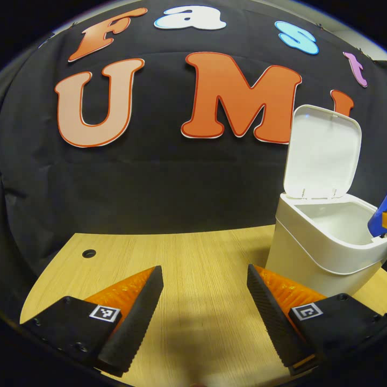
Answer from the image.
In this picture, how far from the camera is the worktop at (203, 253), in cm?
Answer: About 54.5 cm.
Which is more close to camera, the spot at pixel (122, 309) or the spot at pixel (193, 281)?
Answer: The spot at pixel (122, 309).
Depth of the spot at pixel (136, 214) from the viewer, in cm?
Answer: About 56.5 cm.
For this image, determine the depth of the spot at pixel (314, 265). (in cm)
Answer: About 16.3 cm.
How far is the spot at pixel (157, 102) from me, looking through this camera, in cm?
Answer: About 41.2 cm.
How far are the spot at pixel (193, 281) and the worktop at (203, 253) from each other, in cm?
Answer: About 13.7 cm.
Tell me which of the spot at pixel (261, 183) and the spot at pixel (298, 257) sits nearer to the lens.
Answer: The spot at pixel (298, 257).
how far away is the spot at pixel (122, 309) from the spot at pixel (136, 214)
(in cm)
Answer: About 51.6 cm.
